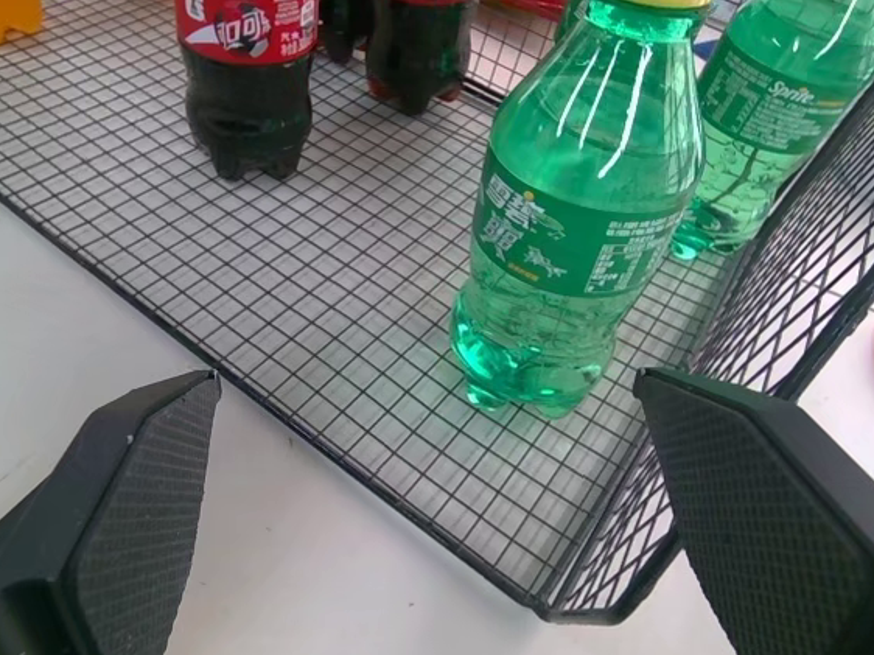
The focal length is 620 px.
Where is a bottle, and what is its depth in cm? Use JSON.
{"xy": [593, 165], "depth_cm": 16.2}
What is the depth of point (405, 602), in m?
0.20
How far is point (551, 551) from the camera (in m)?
0.21
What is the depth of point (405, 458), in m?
0.23
